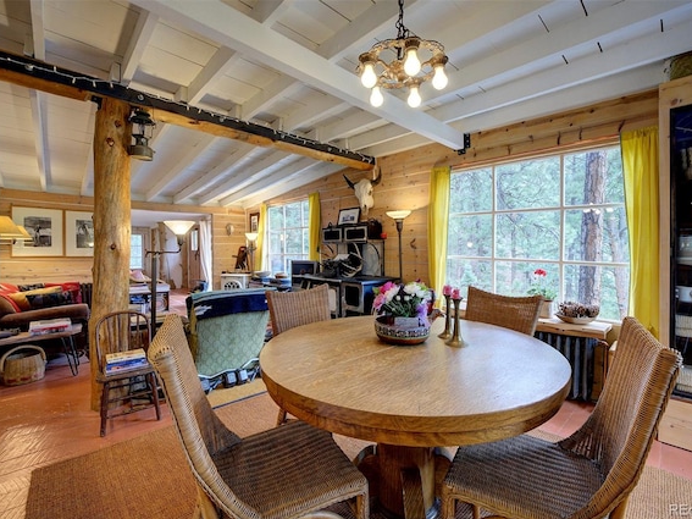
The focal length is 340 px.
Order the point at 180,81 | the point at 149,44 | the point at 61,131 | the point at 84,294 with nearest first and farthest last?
1. the point at 149,44
2. the point at 180,81
3. the point at 61,131
4. the point at 84,294

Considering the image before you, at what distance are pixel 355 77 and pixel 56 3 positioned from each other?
182 centimetres

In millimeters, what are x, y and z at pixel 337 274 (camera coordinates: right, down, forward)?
(-107, 202, 4632)

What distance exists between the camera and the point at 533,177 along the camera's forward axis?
326cm

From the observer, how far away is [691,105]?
6.57ft

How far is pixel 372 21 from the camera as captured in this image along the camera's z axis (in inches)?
79.7

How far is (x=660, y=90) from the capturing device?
2114mm

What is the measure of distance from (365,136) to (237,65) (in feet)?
6.21

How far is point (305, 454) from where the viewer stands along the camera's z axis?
1250mm

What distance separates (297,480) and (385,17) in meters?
2.33

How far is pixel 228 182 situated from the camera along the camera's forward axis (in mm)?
6289

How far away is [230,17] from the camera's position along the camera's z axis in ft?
6.00

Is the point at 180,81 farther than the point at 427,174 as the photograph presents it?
No

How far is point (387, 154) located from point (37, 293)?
4.63 metres

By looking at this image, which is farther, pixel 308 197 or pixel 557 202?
pixel 308 197

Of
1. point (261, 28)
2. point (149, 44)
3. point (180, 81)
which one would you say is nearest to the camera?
point (261, 28)

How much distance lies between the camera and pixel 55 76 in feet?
7.81

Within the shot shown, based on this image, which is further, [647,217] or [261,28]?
[647,217]

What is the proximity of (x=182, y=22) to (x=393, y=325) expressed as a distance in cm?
182

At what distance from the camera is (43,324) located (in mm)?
3483

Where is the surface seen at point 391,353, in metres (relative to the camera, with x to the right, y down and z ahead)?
(0.20, 0.41, 1.46)

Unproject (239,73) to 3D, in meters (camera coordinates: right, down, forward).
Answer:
(-0.86, -1.52, 2.79)

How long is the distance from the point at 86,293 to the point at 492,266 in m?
5.47
